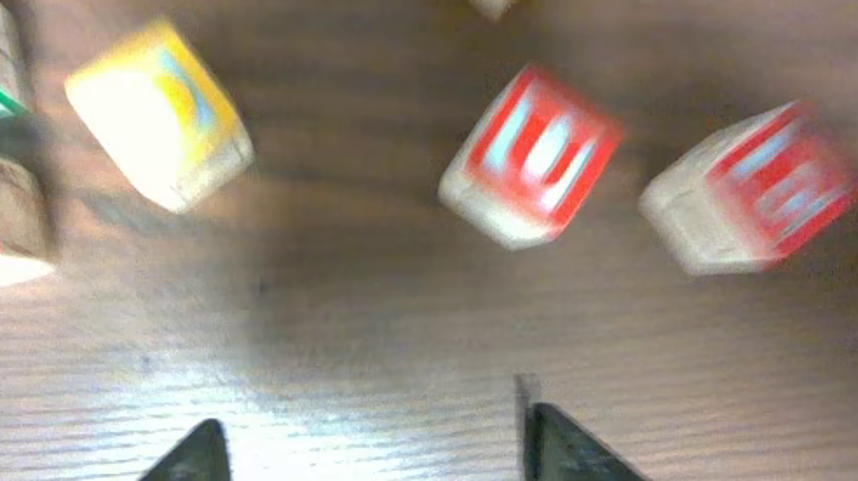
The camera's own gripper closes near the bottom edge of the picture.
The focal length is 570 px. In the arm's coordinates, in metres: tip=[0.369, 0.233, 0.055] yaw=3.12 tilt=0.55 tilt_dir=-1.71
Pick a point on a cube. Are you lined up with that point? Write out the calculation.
Cube: at (524, 171)
Going straight down, the gripper lands at: (349, 410)
Offset right in the picture ≈ 0.040 m
Offset up in the picture ≈ 0.061 m
Picture right, in the arm's axes = (cos(yaw), sin(yaw)) = (cos(3.12), sin(3.12)) = (-1.000, 0.022)
Picture up, in the arm's axes = (-sin(yaw), cos(yaw)) = (-0.022, -1.000)
Move = offset right * picture right + offset up * picture up = 0.040 * (-1.000, 0.022) + 0.061 * (-0.022, -1.000) = (-0.041, -0.060) m
Target = tip + move = (0.369, 0.233) + (-0.041, -0.060) = (0.328, 0.173) m
Distance to move = sqrt((-0.041)^2 + (-0.060)^2) = 0.073 m
Lined up (within 0.02 m)? 0.073 >= 0.02, so no
